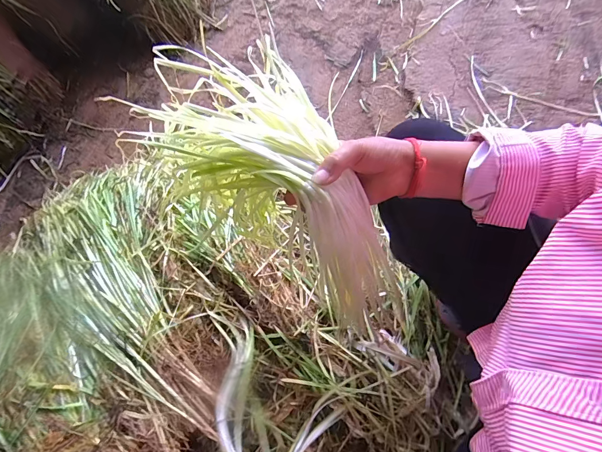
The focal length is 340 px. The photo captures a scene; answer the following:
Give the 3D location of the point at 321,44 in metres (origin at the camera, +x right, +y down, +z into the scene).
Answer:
(0.061, -0.531, 1.004)

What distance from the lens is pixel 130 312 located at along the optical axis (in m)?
0.665

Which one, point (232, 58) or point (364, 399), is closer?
point (364, 399)

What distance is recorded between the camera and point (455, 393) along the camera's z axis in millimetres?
568

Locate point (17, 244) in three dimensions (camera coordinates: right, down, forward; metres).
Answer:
(-0.653, 0.042, 0.790)

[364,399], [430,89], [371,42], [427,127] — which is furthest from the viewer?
[371,42]

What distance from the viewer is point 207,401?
2.073 ft

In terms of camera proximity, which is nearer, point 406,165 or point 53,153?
point 406,165

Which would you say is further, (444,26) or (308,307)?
(444,26)

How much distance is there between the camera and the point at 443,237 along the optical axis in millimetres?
503

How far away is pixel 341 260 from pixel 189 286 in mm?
432

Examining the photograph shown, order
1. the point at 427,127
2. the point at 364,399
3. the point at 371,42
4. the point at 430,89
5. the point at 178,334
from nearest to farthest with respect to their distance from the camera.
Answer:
the point at 427,127 → the point at 364,399 → the point at 178,334 → the point at 430,89 → the point at 371,42

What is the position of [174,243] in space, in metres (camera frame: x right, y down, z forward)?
(-0.271, 0.038, 0.737)

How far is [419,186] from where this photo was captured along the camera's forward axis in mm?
364

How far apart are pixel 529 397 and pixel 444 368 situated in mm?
351

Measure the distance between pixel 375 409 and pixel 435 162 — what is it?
0.434m

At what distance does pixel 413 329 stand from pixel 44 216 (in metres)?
0.856

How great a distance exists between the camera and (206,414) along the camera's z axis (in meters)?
0.625

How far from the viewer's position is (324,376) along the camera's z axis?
633 millimetres

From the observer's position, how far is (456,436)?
0.533 m

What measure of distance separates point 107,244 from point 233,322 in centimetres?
31.2

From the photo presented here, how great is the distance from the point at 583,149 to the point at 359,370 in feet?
1.542

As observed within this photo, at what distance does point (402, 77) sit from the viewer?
0.933 meters
